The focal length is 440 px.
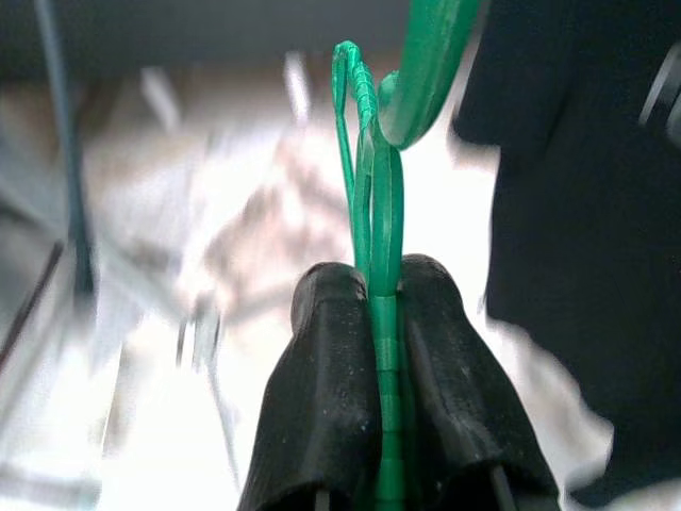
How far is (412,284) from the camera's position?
3.14 inches

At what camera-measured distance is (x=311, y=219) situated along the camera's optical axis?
100.3 centimetres

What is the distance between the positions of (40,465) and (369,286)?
3.197 feet

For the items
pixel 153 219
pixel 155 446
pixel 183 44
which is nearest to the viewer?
pixel 155 446

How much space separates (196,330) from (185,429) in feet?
0.60

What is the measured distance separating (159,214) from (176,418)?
0.51 meters

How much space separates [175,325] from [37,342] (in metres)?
0.31

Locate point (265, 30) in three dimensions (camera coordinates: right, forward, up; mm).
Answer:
(-164, 885, 463)

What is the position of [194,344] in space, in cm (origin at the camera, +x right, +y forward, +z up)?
(-30.2, 86.5, -17.6)

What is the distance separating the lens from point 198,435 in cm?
77.4

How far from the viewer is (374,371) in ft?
0.21

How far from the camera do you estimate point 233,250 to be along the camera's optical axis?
98.2 cm

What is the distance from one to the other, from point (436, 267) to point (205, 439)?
2.626 feet

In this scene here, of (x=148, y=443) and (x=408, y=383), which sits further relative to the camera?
(x=148, y=443)

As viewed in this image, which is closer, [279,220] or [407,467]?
[407,467]

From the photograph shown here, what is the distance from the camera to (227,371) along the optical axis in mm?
828

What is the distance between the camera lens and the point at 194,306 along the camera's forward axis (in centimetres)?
91.6

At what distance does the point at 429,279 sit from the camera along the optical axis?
0.08 m

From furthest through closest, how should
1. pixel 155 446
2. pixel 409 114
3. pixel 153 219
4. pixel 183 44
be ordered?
pixel 153 219, pixel 183 44, pixel 155 446, pixel 409 114

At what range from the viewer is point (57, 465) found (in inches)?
30.88

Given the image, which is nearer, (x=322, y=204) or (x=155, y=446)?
(x=155, y=446)

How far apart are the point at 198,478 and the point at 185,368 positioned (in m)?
0.20

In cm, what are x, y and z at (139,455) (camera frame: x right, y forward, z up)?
(-36.8, 77.3, -35.6)
